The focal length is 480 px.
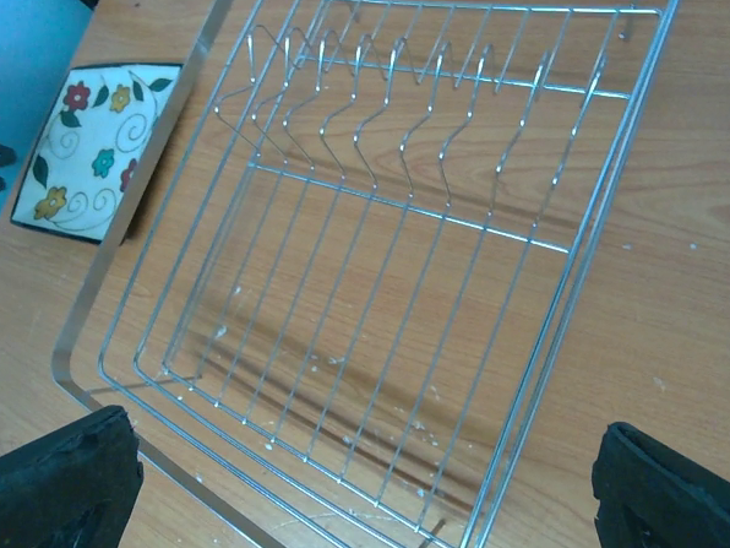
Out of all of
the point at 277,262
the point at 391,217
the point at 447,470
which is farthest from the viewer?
the point at 277,262

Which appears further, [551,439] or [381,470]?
[381,470]

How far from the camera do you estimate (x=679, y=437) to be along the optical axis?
0.271 metres

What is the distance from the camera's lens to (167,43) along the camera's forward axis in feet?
1.833

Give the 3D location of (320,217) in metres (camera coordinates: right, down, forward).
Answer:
(-0.038, -0.048, 0.409)

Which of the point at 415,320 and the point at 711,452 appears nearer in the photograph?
the point at 711,452

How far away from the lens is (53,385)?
1.625 feet

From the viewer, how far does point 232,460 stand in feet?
1.267

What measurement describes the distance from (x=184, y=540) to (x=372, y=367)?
8.41 inches

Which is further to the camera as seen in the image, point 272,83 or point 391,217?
point 272,83

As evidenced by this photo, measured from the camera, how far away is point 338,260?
0.391 m

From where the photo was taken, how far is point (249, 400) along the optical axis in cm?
39.3

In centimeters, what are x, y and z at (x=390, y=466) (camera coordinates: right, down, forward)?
(1.7, 13.4, 33.4)

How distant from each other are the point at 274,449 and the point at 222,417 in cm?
5.9

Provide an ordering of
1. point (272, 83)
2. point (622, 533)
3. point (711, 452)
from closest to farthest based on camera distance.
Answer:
point (622, 533)
point (711, 452)
point (272, 83)

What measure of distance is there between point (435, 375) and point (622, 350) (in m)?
0.120

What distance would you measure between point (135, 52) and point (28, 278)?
0.990 feet

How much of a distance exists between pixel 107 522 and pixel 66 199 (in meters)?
0.563

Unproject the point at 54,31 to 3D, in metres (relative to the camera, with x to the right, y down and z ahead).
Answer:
(-0.447, -0.349, 0.678)

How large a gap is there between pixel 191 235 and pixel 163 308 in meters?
0.084

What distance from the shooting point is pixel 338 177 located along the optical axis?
16.19 inches

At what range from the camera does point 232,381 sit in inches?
15.93

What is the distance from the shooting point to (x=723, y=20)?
1.030 ft
